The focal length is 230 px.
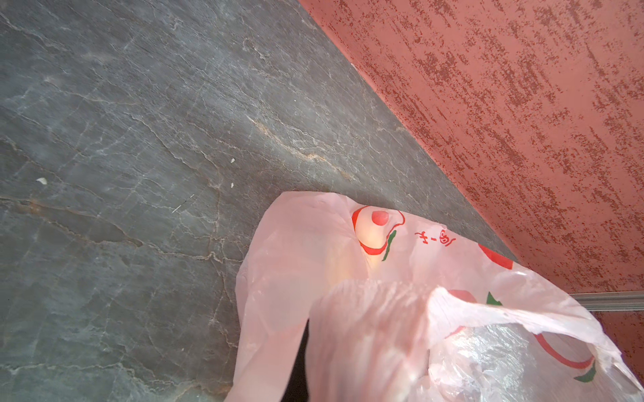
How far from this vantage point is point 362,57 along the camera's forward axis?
498 mm

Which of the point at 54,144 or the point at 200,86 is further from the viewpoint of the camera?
the point at 200,86

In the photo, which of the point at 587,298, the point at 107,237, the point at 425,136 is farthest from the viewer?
the point at 587,298

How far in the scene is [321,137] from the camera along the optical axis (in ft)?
1.166

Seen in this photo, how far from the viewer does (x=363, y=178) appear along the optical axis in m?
0.380

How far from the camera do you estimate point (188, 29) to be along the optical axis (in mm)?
288

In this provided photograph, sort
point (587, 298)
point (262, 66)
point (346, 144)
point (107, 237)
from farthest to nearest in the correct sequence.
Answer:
point (587, 298) → point (346, 144) → point (262, 66) → point (107, 237)

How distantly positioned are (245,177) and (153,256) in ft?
0.371

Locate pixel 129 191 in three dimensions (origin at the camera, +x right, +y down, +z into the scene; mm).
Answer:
(-165, -7, 197)

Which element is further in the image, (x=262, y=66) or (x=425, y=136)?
(x=425, y=136)

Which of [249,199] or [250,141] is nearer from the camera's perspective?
[249,199]

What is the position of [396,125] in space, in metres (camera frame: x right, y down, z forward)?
(0.171, -0.154, 0.503)

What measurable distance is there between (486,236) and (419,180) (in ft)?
0.836

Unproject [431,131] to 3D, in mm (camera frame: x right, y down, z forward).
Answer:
(264, -152, 535)

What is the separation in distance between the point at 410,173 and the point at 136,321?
0.460 meters

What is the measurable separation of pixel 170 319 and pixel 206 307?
0.027 metres

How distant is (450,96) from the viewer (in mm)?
472

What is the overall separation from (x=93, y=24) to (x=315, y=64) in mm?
296

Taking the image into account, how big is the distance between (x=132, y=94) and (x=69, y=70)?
45 mm

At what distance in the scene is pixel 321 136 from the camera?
35.5 centimetres

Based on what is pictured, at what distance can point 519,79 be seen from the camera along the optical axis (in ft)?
1.338

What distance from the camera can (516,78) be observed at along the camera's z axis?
0.409 m

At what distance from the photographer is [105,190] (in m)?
0.188
